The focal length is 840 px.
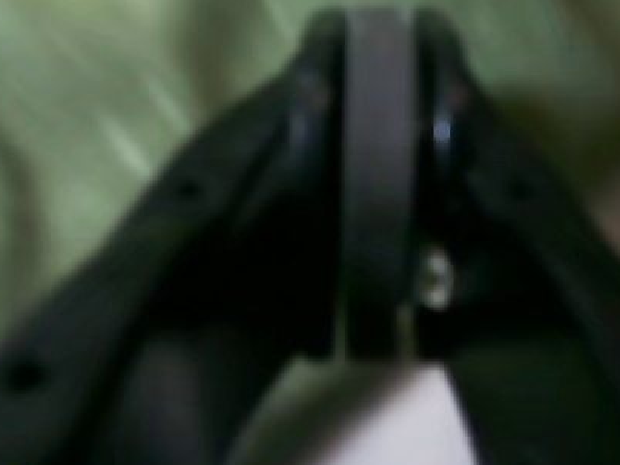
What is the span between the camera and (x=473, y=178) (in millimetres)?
88

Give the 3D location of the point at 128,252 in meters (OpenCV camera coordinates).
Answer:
(-0.016, 0.001, 0.078)

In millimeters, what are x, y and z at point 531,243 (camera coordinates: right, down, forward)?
(21, 1, 78)

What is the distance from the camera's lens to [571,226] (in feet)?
0.26

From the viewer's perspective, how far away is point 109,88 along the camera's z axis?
158 mm

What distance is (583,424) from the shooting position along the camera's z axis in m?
0.07

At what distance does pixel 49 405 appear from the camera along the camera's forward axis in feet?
0.20

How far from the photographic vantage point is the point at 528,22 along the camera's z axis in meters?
0.16

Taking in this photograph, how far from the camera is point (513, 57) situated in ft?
0.51

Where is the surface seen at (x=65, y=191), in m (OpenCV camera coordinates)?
(-0.046, -0.008, 0.161)

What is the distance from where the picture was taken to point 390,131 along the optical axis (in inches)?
3.75

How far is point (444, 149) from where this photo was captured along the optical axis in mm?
96
